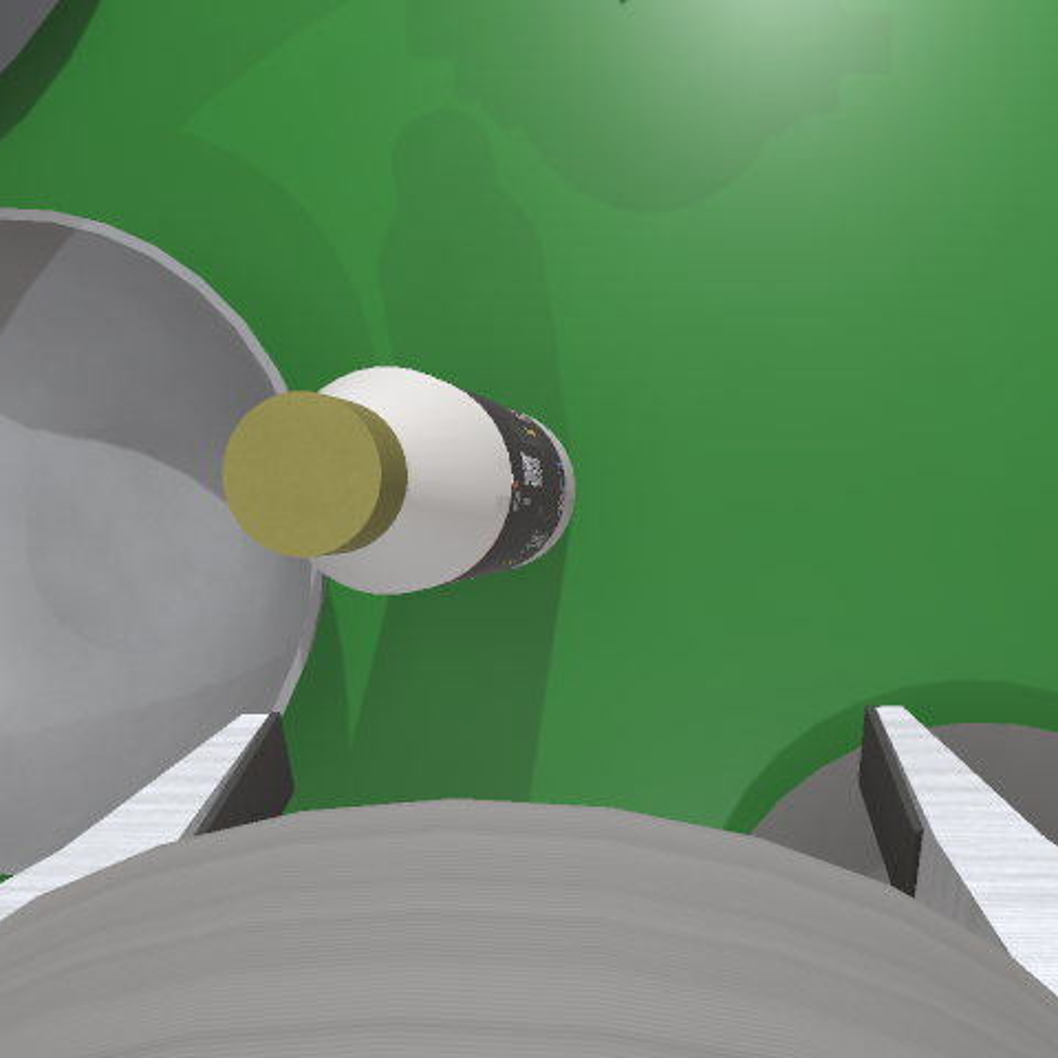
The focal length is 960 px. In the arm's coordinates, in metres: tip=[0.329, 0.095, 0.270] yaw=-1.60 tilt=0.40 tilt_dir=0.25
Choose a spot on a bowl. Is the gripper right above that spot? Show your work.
Bowl: pixel (95, 532)
Spot straight below the gripper: (690, 598)
Gap right in the image ≈ -0.194 m
Gap up in the image ≈ 0.022 m
Image right, in the arm's axes = (cos(yaw), sin(yaw)) = (cos(-1.60), sin(-1.60)) = (-0.029, -1.000)
Image up, in the arm's axes = (-sin(yaw), cos(yaw)) = (1.000, -0.029)
Move = gap right × image right + gap up × image up = -0.194 × (-0.029, -1.000) + 0.022 × (1.000, -0.029) = (0.028, 0.193) m
New position = tip + move = (0.329, 0.095) + (0.028, 0.193) = (0.357, 0.288) m
Distance to move = √(0.028² + 0.193²) = 0.195 m
Lined up (within 0.02 m)? 0.195 ≥ 0.02, so no
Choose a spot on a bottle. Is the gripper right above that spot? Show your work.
Bottle: pixel (397, 481)
Spot straight below the gripper: (690, 598)
Gap right in the image ≈ -0.046 m
Gap up in the image ≈ 0.034 m
Image right, in the arm's axes = (cos(yaw), sin(yaw)) = (cos(-1.60), sin(-1.60)) = (-0.029, -1.000)
Image up, in the arm's axes = (-sin(yaw), cos(yaw)) = (1.000, -0.029)
Move = gap right × image right + gap up × image up = -0.046 × (-0.029, -1.000) + 0.034 × (1.000, -0.029) = (0.035, 0.045) m
New position = tip + move = (0.329, 0.095) + (0.035, 0.045) = (0.364, 0.140) m
Distance to move = √(0.035² + 0.045²) = 0.057 m
Lined up (within 0.02 m)? 0.057 ≥ 0.02, so no
